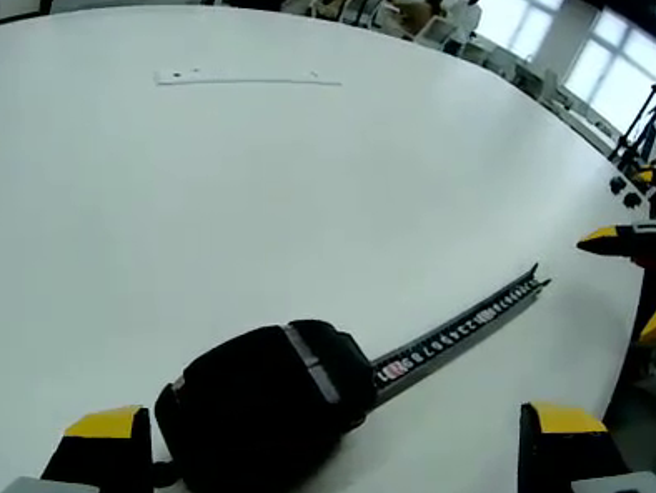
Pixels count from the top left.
Prompt: depth from camera for the spot at pixel (112, 378)
Roughly is fine. Tell me briefly.
Response: It's about 15 centimetres away.

Prompt: Who's closer to the camera, the spot at pixel (338, 44) or the spot at pixel (417, 144)? Tell me briefly.
Response: The spot at pixel (417, 144) is nearer.

Prompt: the spot at pixel (270, 302) further than 30 centimetres from cam
Response: No

Prompt: At what distance from the camera does the spot at pixel (608, 65) appear? Roughly is fine. Tell me briefly.
Response: Depth: 358 centimetres.

Prompt: What's the distance from my viewpoint to the spot at pixel (370, 209)? Roughly is fine. Tell me briefly.
Response: 32 centimetres from the camera.

Prompt: How far off is the spot at pixel (270, 302) from the spot at pixel (112, 378)? Roughly is fine. Tell me briefly.
Response: 11 centimetres

Prompt: Quick one: depth of the spot at pixel (576, 52)? Roughly is fine. Tell me briefly.
Response: The spot at pixel (576, 52) sits about 393 centimetres away.

